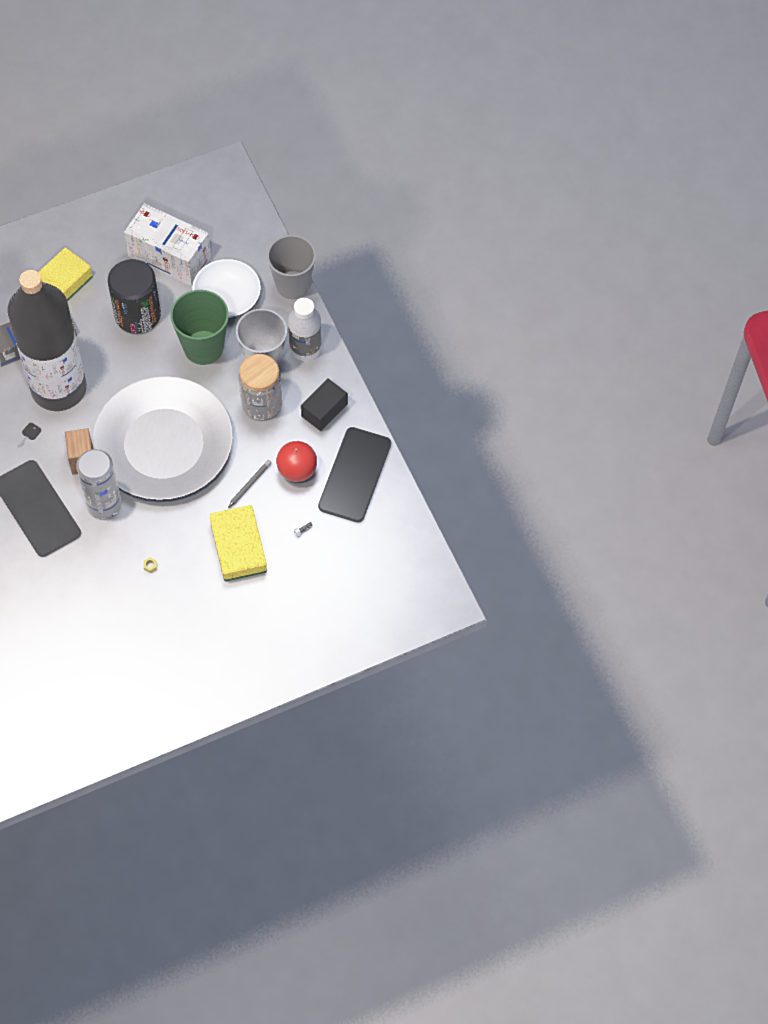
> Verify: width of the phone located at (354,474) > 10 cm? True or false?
False.
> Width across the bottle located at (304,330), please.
5 cm.
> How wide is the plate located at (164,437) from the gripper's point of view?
19 cm.
